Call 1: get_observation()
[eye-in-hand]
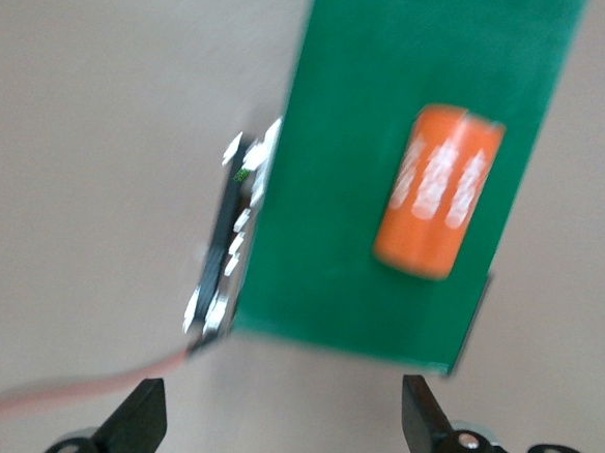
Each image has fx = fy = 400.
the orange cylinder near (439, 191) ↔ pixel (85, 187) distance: 24.9 centimeters
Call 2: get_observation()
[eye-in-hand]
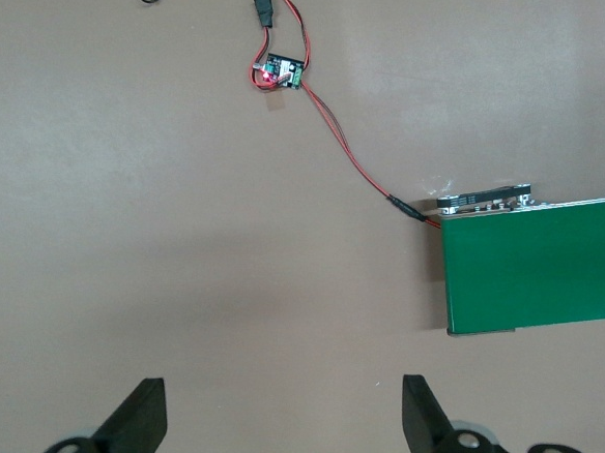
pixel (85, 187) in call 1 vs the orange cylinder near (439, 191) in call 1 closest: the orange cylinder near (439, 191) in call 1
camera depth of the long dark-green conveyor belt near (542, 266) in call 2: 47.7 centimeters
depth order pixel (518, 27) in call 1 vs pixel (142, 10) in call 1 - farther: pixel (142, 10) in call 1
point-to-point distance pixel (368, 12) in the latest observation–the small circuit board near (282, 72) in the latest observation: 13.3 centimeters
